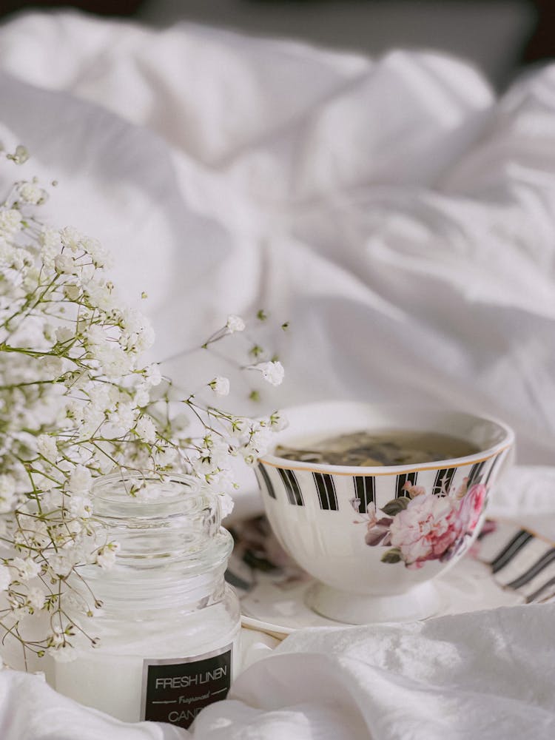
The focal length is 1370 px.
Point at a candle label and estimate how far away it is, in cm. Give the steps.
Position in the image: (184, 686)
Edge pixels: (142, 707), (231, 663)
Size in the image = √((231 − 142)² + (707 − 663)²) = 99 px
True size ≈ 3.4 cm
Depth = focal length × true size ÷ size in the image = 1370 × 3.4 ÷ 99 = 47.1 cm
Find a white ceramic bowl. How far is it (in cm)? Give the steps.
Position in the image: (380, 510)
Edge pixels: (287, 550), (511, 450)
Size in the image = √((511 − 287)² + (550 − 450)²) = 245 px
True size ≈ 9.9 cm
Depth = focal length × true size ÷ size in the image = 1370 × 9.9 ÷ 245 = 55.4 cm
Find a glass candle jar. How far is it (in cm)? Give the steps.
Position in the image: (157, 607)
Edge pixels: (146, 718), (171, 476)
Size in the image = √((171 − 146)² + (718 − 476)²) = 243 px
True size ≈ 8.3 cm
Depth = focal length × true size ÷ size in the image = 1370 × 8.3 ÷ 243 = 46.8 cm
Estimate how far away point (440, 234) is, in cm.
76.8
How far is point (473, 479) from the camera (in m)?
0.55
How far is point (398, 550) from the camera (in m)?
0.55
